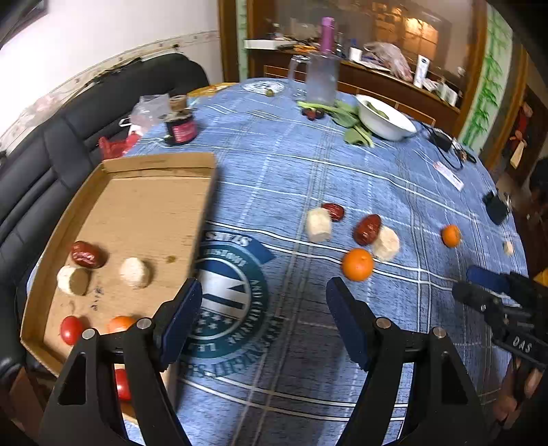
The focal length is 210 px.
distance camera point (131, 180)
11.0in.
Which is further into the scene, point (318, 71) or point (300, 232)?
Point (318, 71).
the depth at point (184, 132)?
13.3in.
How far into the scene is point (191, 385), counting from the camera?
5.2in.
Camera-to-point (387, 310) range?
6.8in.
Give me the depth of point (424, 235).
9.0in.
